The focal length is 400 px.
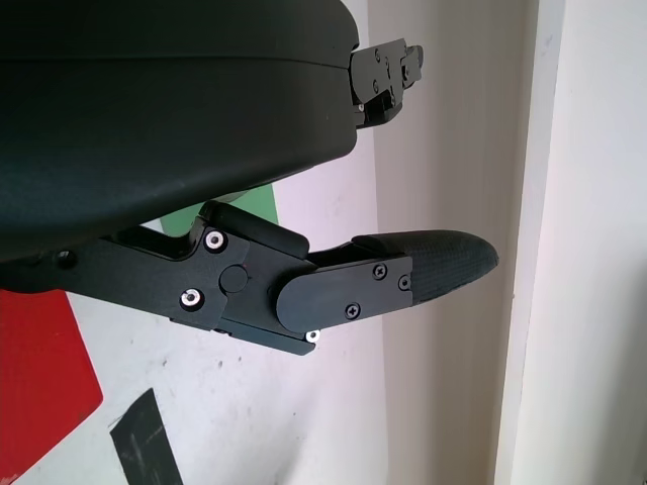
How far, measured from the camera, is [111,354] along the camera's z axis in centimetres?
18.0

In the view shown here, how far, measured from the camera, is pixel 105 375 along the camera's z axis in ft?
0.580

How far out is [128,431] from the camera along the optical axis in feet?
0.616

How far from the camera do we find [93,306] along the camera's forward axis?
0.171 metres

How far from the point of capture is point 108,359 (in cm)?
17.8
